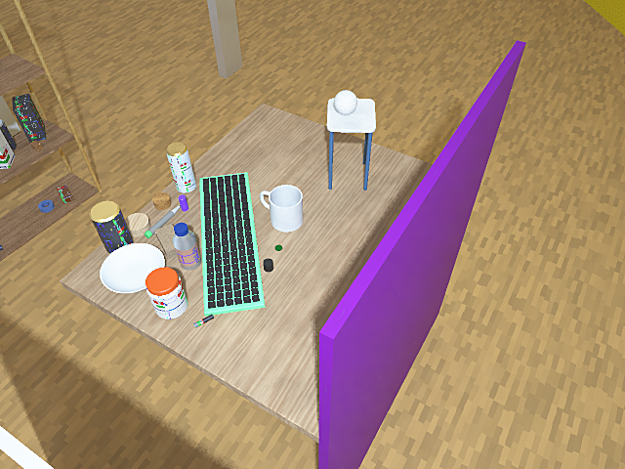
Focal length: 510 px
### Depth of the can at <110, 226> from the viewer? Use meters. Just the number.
1.15

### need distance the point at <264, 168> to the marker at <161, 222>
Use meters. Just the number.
0.32

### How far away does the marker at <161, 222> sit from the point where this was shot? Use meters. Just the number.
1.27

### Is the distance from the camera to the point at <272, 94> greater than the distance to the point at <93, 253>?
yep

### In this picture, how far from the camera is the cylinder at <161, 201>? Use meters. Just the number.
1.31

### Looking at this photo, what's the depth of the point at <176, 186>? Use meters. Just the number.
1.35

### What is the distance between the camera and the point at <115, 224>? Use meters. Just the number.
1.15

